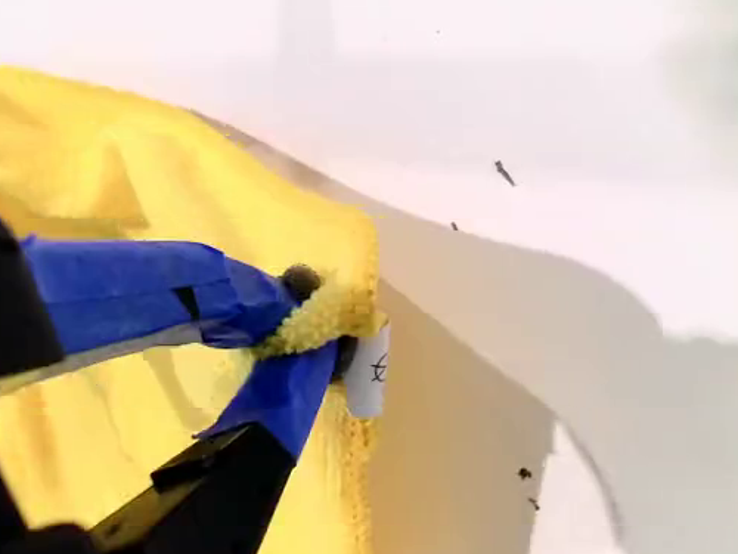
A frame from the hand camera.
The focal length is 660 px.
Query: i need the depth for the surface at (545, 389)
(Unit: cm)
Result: 19.3 cm from the camera.
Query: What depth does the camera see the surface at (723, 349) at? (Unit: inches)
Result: 6.5 in.
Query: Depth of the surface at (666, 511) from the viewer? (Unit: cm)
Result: Somewhere near 17.6 cm.
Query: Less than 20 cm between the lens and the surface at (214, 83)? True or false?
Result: False
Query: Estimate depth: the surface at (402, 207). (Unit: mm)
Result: The surface at (402, 207) sits about 218 mm away.
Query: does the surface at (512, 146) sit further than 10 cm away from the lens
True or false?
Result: True
